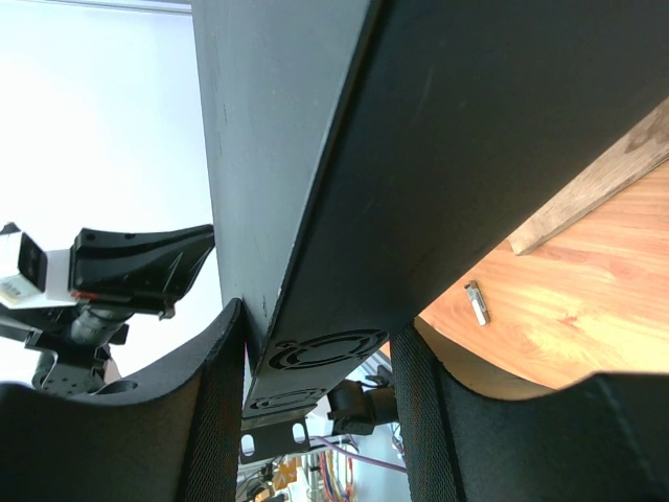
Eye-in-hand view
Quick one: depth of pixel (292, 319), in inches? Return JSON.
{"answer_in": 3.7}
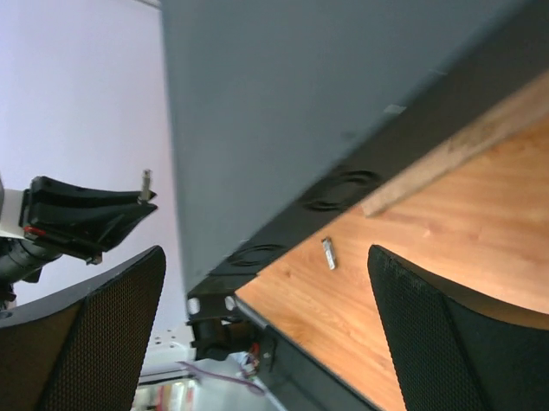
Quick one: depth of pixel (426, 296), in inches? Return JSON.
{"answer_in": 3.7}
